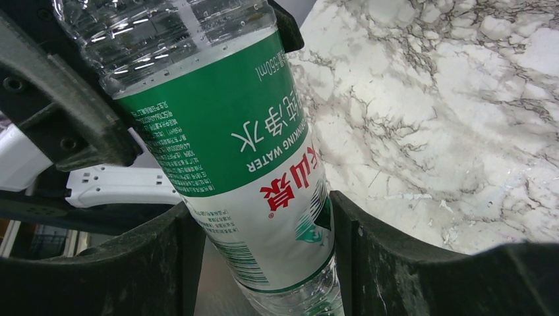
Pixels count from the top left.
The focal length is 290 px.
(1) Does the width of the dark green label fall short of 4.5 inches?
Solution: Yes.
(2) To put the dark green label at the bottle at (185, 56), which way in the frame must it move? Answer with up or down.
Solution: Up.
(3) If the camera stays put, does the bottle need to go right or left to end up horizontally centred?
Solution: Right.
